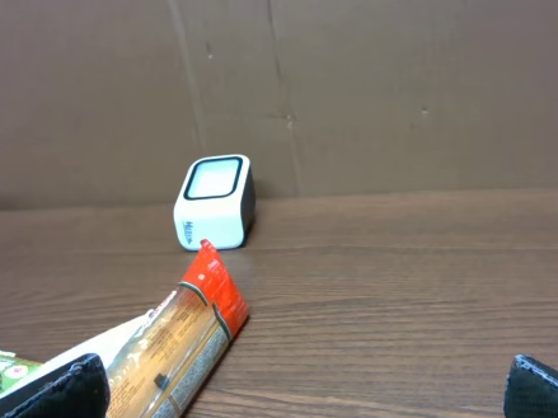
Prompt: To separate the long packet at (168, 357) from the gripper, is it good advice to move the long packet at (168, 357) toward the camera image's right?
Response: No

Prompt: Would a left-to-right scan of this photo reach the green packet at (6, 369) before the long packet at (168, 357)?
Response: Yes

